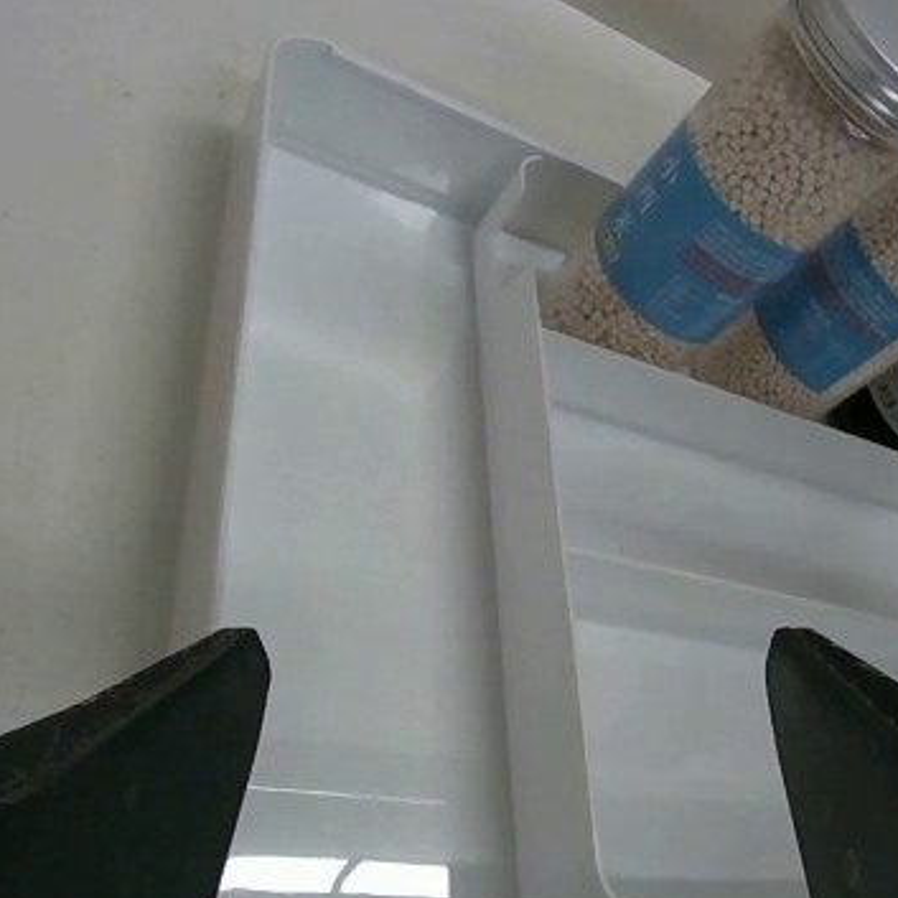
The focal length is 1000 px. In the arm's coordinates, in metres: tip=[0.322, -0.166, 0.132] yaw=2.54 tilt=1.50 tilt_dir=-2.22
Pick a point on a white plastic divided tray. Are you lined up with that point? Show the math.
White plastic divided tray: at (515, 553)
Spot straight below the gripper: (255, 852)
Error right in the picture ≈ 0.056 m
Error up in the picture ≈ 0.093 m
Picture right, in the arm's axes = (cos(yaw), sin(yaw)) = (cos(2.54), sin(2.54)) = (-0.824, 0.566)
Picture up, in the arm's axes = (-sin(yaw), cos(yaw)) = (-0.566, -0.824)
Move = error right × picture right + error up × picture up = 0.056 × (-0.824, 0.566) + 0.093 × (-0.566, -0.824) = (-0.099, -0.045) m
Goal = tip + move = (0.322, -0.166) + (-0.099, -0.045) = (0.223, -0.211) m
Distance to move = √((-0.099)² + (-0.045)²) = 0.109 m
Lined up (within 0.02 m)? 0.109 ≥ 0.02, so no
